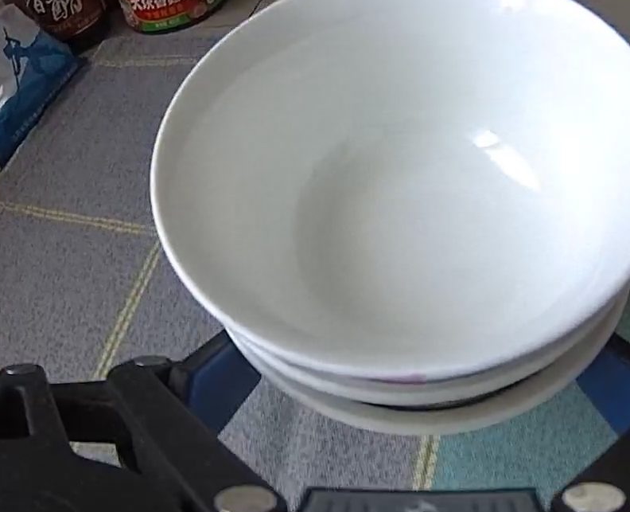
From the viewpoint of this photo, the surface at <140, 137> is 0.37 m away.
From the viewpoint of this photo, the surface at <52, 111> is 0.41 m away.
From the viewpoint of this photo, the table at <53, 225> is 0.34 m away.
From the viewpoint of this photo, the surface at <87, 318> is 0.29 m away.
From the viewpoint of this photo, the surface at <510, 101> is 0.14 m away.
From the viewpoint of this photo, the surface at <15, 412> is 0.09 m away.
